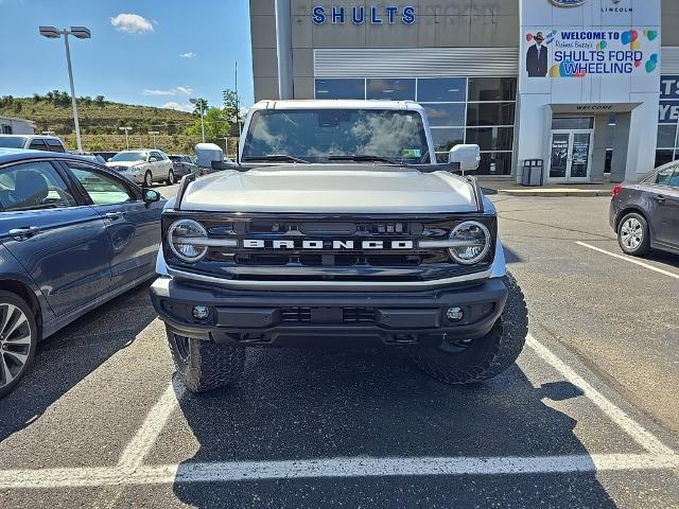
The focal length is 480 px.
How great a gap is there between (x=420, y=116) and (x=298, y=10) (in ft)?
59.5

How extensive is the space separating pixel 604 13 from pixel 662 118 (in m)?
5.61

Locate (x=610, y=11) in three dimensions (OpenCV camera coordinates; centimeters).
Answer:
(1087, -976, 1916)

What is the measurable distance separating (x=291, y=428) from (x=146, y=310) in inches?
112

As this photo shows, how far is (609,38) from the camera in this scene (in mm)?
19188

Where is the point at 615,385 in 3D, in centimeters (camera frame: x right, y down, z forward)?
(200, 95, 346)

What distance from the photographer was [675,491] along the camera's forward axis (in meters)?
2.39

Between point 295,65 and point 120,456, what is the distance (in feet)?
66.2

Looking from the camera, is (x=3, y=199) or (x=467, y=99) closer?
(x=3, y=199)

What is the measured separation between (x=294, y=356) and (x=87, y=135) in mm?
71973

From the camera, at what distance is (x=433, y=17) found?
20234 mm

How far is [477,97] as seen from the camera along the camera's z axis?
21.2 meters

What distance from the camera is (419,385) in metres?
3.46

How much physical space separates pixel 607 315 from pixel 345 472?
3616 millimetres

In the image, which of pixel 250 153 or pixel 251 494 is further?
pixel 250 153

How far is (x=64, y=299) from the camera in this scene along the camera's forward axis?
388 cm

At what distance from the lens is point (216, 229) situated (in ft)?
8.48

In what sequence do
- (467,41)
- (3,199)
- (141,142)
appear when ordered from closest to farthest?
1. (3,199)
2. (467,41)
3. (141,142)

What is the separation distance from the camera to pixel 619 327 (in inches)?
179

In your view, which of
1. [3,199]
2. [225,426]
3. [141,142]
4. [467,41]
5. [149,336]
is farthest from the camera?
[141,142]

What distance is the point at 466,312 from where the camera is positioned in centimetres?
254

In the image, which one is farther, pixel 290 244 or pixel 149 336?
pixel 149 336

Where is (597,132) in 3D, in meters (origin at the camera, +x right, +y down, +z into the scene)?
(11.39, -5.40, 21.06)
